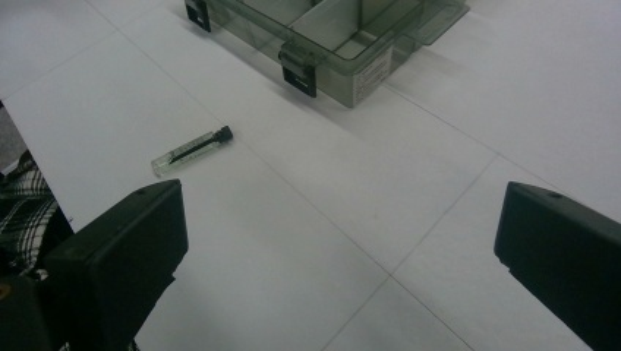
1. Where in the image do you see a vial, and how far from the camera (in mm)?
[192, 151], 199 mm
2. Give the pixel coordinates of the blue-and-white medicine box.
Blue-and-white medicine box not visible.
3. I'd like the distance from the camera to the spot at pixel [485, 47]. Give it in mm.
About 217 mm.
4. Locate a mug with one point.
Not in this picture.
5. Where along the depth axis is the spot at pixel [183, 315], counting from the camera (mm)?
About 157 mm.
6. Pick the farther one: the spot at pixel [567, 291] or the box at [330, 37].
The box at [330, 37].
